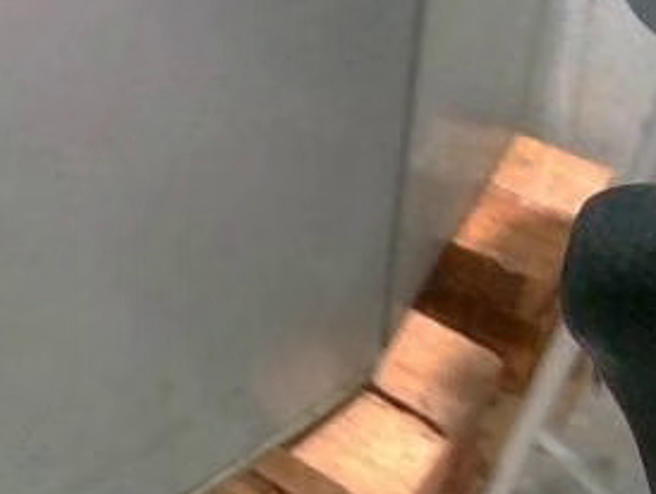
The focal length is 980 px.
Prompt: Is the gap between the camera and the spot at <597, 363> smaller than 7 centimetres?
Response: Nope

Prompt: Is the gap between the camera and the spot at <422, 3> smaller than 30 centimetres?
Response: Nope

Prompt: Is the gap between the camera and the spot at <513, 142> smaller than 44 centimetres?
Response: Nope

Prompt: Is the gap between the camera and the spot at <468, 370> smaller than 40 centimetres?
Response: Nope

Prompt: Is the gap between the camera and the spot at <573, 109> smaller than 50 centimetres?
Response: Nope

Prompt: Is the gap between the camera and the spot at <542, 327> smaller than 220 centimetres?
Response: Yep

